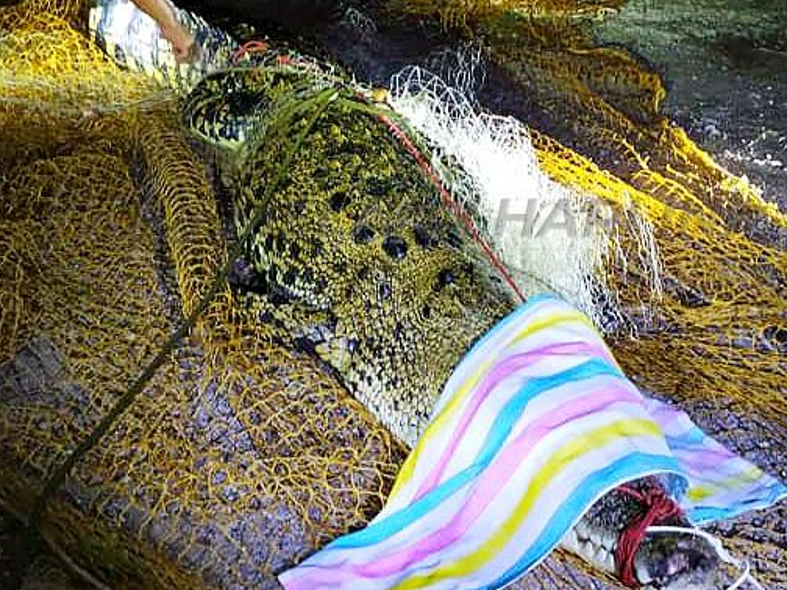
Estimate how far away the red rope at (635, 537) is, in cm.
235.0
